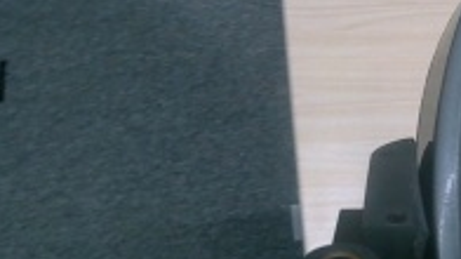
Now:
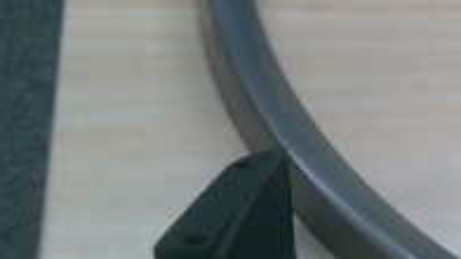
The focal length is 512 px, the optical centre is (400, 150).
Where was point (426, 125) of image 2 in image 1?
hidden
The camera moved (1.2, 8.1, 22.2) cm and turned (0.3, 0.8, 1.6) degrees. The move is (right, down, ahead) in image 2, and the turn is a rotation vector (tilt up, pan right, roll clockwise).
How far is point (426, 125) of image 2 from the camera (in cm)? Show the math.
In image 1: hidden, so can't triangulate
Depth ≈ 14.2 cm
